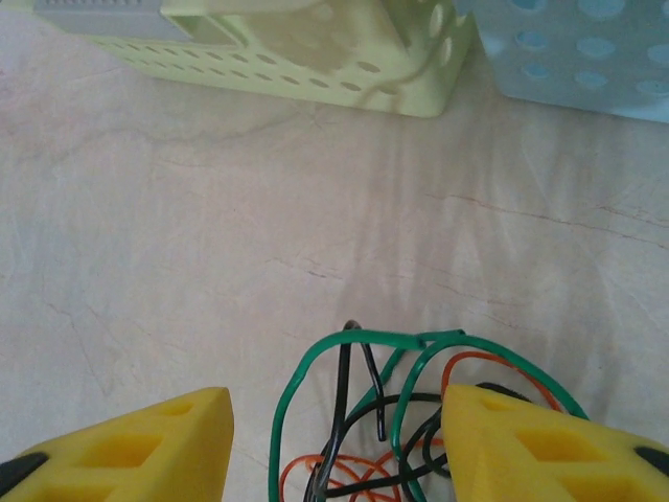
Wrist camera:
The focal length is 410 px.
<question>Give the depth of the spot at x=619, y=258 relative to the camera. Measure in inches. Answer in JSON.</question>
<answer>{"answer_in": 4.7}</answer>
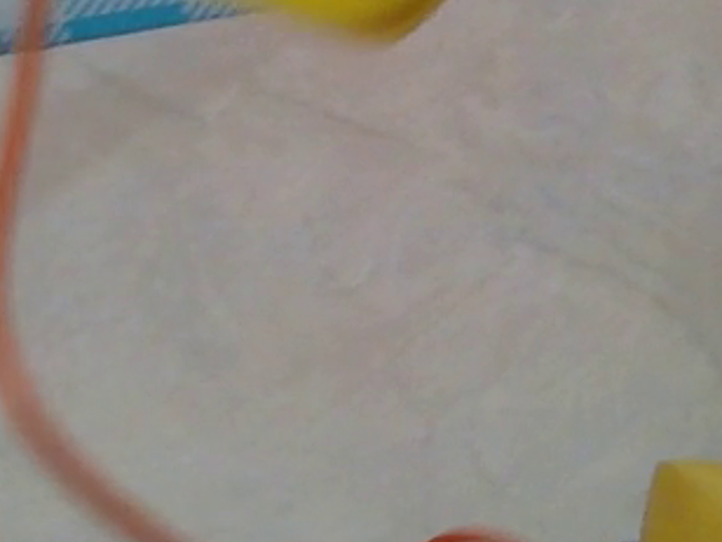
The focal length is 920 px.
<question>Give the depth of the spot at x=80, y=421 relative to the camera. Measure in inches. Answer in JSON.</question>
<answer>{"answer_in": 14.5}</answer>
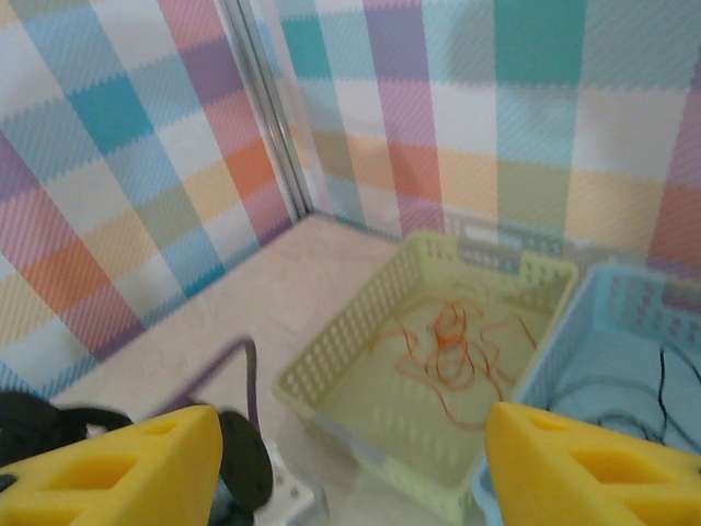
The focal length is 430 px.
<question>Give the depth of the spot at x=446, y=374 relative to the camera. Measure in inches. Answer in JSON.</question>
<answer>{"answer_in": 19.2}</answer>
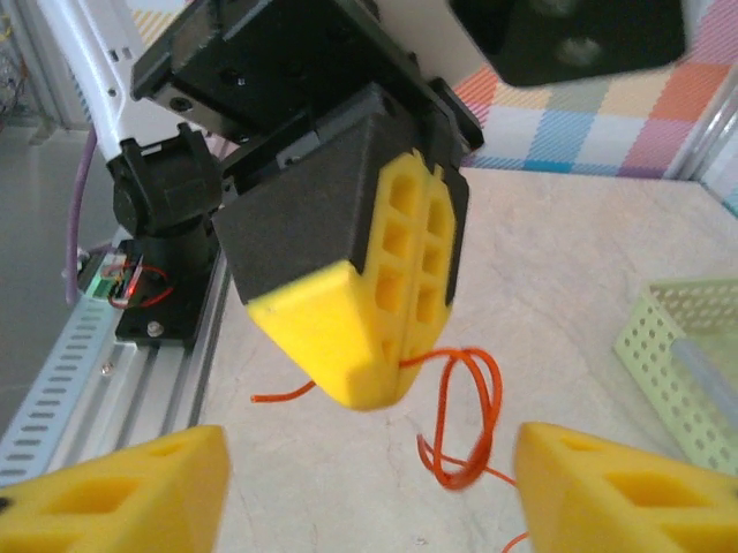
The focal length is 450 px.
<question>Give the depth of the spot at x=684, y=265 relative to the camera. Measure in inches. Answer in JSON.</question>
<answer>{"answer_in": 22.3}</answer>
